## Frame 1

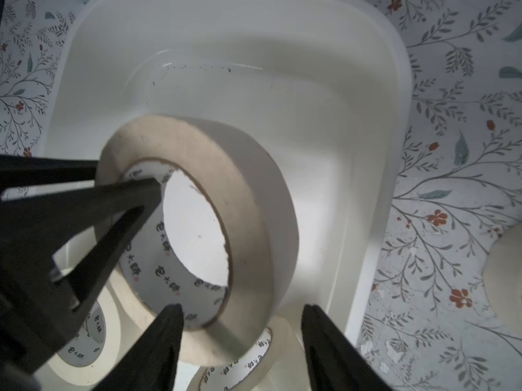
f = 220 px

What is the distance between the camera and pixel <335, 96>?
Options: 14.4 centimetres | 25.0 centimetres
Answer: 25.0 centimetres
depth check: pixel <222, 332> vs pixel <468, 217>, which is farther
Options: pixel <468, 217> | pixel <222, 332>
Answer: pixel <468, 217>
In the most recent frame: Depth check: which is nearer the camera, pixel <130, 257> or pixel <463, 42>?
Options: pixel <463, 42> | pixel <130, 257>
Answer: pixel <130, 257>
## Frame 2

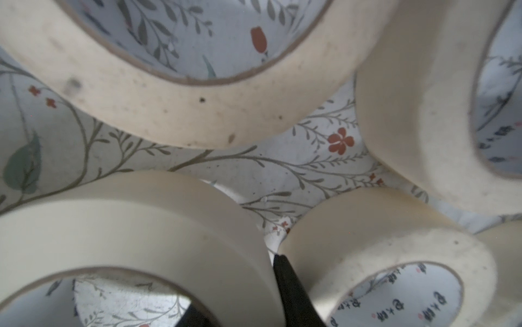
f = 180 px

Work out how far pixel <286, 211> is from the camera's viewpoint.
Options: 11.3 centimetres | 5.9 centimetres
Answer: 11.3 centimetres
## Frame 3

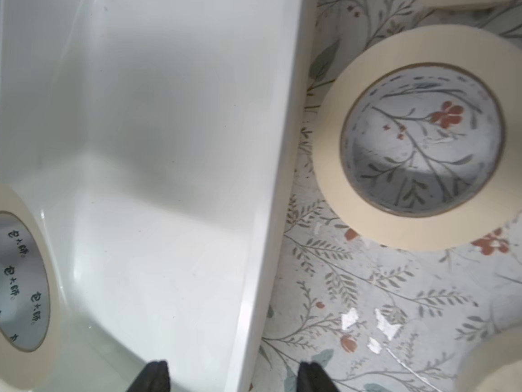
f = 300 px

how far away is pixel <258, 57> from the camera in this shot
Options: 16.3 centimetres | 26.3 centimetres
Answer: 26.3 centimetres
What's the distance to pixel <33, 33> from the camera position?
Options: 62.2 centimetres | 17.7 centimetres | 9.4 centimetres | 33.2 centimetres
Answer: 33.2 centimetres
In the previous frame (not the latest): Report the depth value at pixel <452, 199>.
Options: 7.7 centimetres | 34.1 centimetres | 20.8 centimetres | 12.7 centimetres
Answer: 7.7 centimetres
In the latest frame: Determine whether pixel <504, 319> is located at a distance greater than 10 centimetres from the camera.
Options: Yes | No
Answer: Yes
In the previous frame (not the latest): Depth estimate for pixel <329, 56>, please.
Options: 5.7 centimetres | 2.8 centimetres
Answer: 5.7 centimetres
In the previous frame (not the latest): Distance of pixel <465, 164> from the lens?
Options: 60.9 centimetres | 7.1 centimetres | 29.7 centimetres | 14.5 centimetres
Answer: 7.1 centimetres
